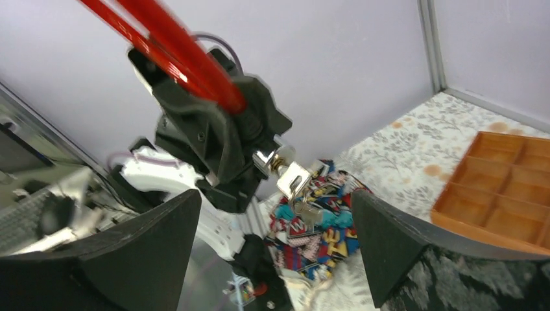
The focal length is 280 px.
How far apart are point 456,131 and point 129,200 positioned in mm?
810

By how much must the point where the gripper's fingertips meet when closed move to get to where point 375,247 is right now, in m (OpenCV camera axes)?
(0.041, 0.018, -0.036)

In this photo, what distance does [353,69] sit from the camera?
83.3cm

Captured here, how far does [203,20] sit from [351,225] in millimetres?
591

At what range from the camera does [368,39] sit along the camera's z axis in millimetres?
800

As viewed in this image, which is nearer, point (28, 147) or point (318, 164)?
point (28, 147)

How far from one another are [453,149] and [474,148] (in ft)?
0.221

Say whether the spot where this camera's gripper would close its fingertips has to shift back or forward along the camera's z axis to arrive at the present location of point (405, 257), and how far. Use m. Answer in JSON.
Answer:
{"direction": "back", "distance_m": 0.063}

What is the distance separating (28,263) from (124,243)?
3.0 cm

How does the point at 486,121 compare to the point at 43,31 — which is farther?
the point at 486,121

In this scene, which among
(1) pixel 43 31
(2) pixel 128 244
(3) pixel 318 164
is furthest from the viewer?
(3) pixel 318 164

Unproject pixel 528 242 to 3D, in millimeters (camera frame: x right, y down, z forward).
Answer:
(455, 152, 503)

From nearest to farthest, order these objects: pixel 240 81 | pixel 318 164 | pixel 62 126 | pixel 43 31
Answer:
pixel 240 81 < pixel 43 31 < pixel 62 126 < pixel 318 164

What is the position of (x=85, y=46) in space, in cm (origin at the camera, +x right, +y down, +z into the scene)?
(-43.7, -25.4, 63.0)

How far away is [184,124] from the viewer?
221 millimetres

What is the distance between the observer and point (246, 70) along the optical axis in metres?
0.754

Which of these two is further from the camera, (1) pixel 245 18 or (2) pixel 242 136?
(1) pixel 245 18

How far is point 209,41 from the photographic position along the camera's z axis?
2.262 ft

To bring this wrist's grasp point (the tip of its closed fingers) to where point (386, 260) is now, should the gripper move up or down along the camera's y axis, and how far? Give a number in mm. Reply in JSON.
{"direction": "down", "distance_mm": 19}

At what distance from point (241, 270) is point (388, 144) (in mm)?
555

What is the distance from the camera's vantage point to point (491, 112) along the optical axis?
751 millimetres

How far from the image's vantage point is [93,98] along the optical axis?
68.7 centimetres

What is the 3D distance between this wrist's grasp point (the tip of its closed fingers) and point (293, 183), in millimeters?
17

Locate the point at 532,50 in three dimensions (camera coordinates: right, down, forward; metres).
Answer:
(0.550, -0.233, 0.599)

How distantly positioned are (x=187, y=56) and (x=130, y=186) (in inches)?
16.58

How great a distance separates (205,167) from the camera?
1.144 feet

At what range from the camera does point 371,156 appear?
0.844m
